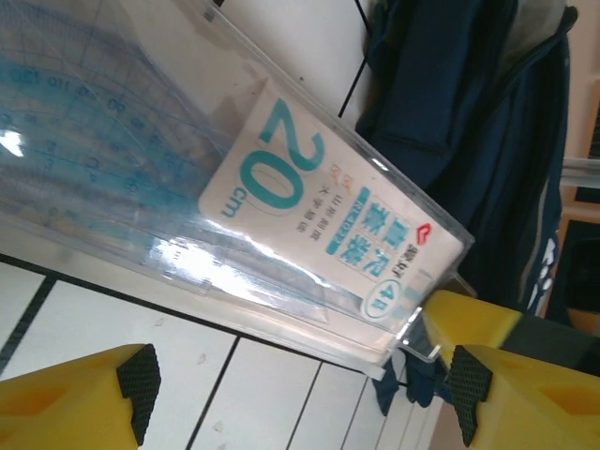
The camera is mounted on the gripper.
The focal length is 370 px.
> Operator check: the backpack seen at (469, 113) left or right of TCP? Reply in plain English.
The answer is right.
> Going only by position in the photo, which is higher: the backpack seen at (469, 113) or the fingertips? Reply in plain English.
The backpack seen at (469, 113) is higher in the photo.
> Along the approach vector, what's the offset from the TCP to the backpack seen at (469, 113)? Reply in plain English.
15.4 cm.
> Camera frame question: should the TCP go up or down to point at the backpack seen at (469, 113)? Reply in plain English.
Go up to aim at the backpack seen at (469, 113).
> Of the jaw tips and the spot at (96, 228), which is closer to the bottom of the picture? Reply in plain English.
The jaw tips are closer to the bottom edge than the spot at (96, 228).
